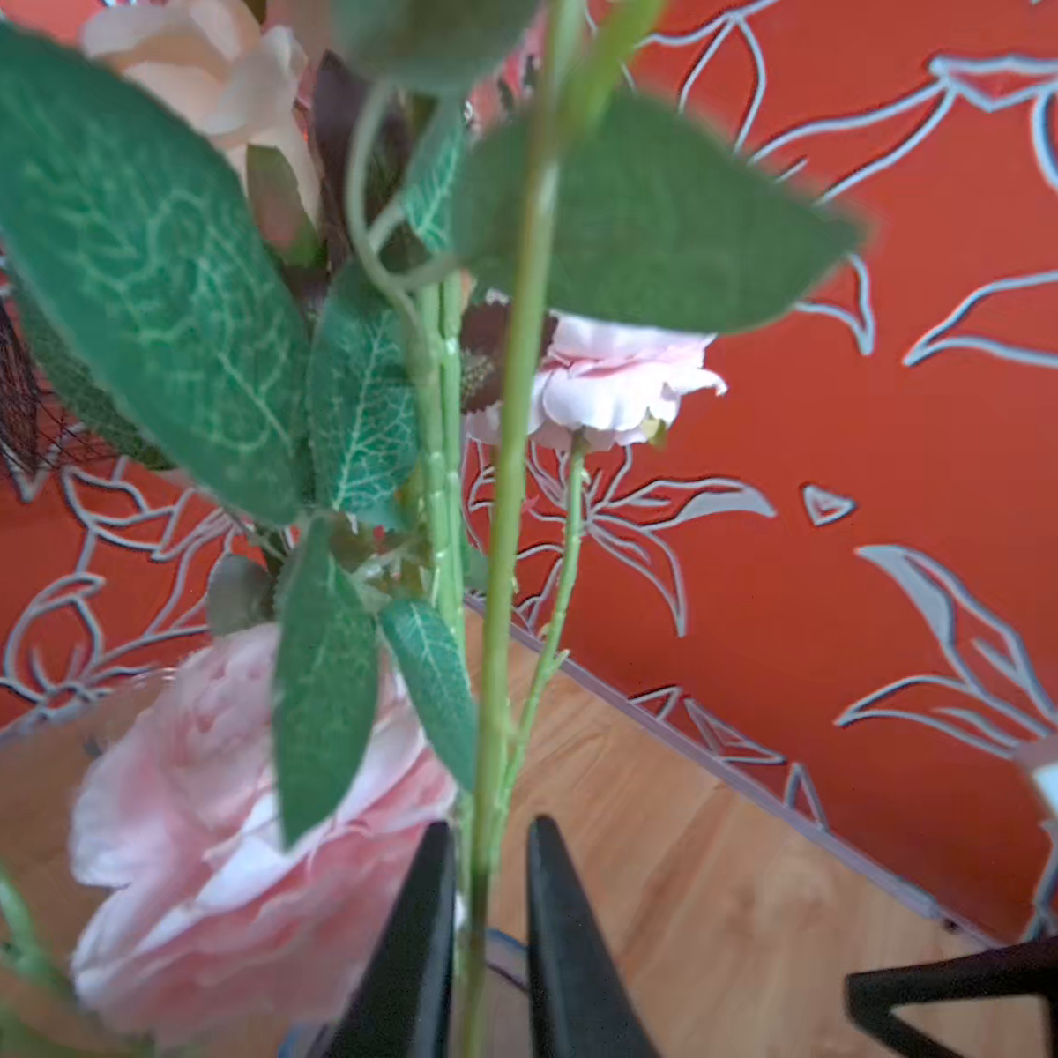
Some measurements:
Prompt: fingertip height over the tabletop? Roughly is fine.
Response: 34 cm.

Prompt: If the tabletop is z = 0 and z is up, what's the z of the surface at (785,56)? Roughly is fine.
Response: 56 cm.

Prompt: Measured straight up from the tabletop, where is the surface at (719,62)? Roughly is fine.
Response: 56 cm.

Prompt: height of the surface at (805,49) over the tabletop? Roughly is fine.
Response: 57 cm.

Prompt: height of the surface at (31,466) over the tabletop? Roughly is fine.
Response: 21 cm.

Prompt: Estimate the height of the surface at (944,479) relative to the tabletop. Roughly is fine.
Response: 30 cm.

